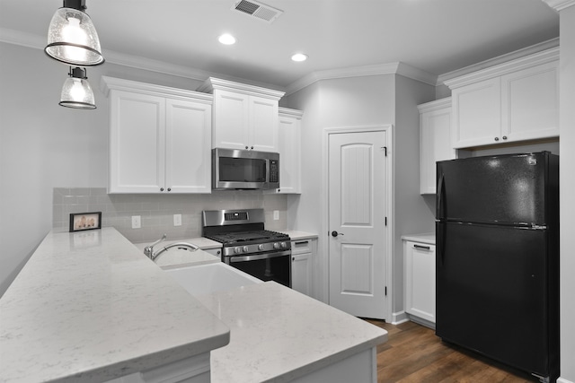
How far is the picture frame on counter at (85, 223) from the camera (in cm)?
281.1
